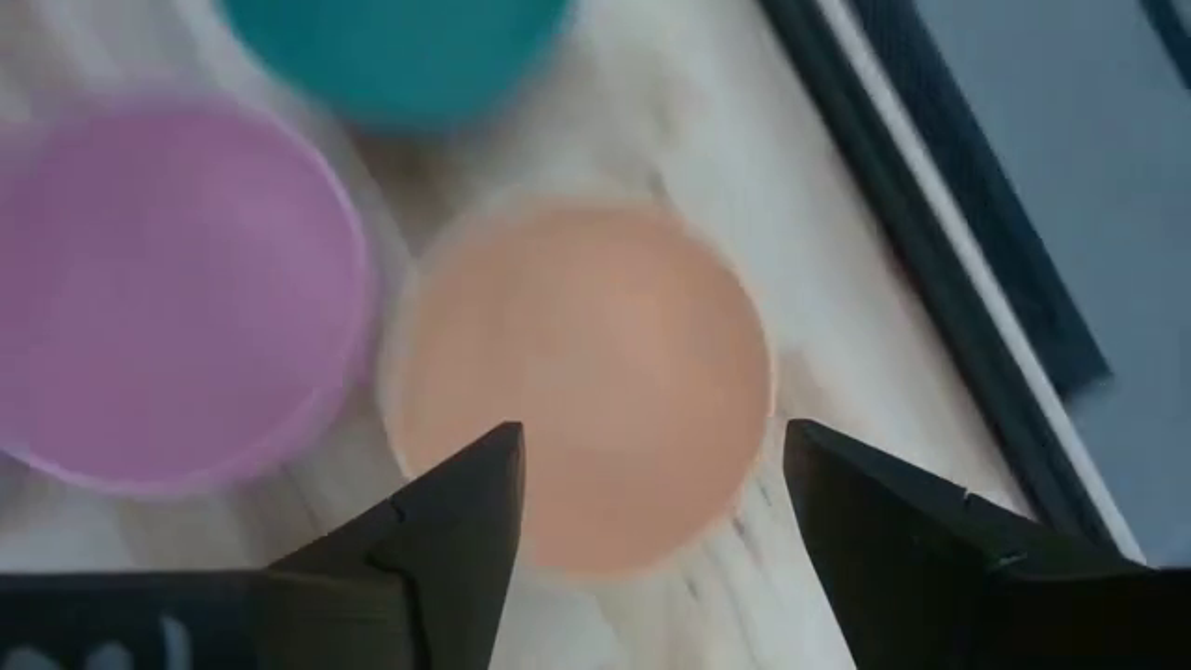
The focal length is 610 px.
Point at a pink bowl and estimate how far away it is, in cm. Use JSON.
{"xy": [168, 289], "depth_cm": 27.9}
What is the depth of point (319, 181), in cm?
23.9
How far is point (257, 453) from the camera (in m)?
0.224
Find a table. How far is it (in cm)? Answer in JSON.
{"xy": [782, 222], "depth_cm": 32.4}
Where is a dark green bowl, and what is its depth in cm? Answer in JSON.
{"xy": [402, 45], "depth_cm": 30.6}
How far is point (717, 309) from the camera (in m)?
0.254
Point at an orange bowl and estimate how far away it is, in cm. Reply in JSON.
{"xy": [579, 380], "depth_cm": 30.7}
